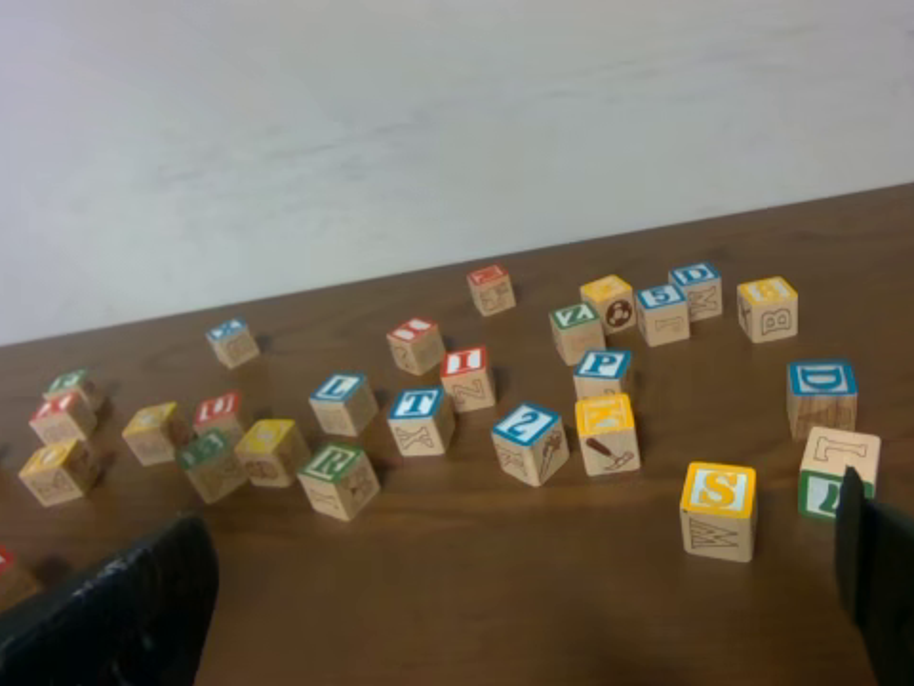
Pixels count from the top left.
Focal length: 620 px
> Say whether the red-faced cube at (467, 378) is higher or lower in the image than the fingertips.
Higher.
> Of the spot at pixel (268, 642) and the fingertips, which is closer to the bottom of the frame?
The spot at pixel (268, 642).
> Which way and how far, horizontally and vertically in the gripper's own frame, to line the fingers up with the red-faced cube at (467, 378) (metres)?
0.035 metres to the left / 0.118 metres down.
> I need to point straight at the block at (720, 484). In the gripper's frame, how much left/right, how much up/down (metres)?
0.090 metres to the right / 0.103 metres down.
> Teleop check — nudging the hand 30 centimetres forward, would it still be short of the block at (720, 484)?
Nope.
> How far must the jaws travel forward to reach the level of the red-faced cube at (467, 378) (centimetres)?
About 28.4 centimetres.
